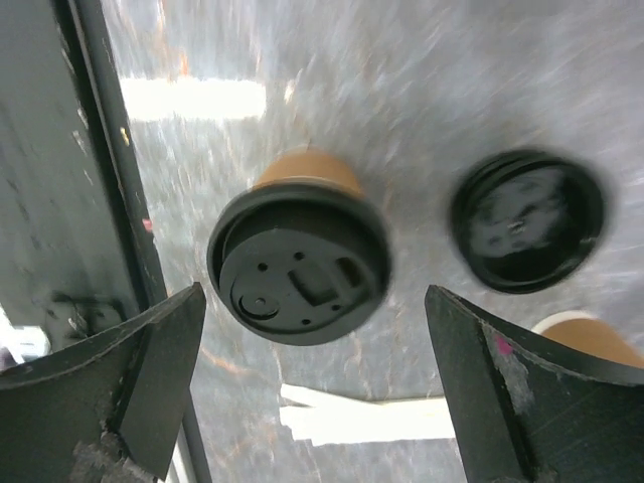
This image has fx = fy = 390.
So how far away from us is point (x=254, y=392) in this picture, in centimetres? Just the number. 37.6
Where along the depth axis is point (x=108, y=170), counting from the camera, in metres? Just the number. 0.266
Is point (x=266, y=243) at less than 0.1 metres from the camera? No.
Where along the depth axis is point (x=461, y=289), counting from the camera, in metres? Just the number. 0.308
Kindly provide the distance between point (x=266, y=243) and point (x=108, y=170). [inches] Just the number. 6.6
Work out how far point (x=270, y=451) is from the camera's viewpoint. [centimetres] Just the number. 42.6
